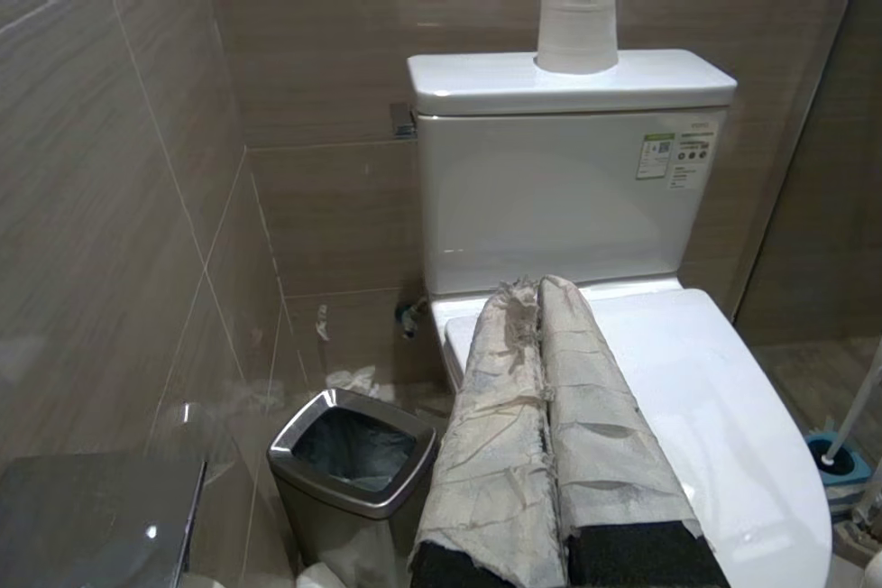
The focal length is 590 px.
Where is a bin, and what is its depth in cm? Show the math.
Position in the image: (353, 449)
Edges: (329, 566), (364, 395)
Apparent size = √((364 - 329)² + (566 - 395)²) = 175 px
Actual size ≈ 29.2 cm
Distance = focal length · actual size / apparent size = 590 · 29.2 / 175 = 98.4 cm
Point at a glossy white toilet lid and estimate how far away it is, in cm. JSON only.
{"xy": [717, 416], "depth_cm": 69.1}
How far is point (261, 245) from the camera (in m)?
1.022
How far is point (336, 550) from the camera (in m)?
0.923
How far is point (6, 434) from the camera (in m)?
0.325
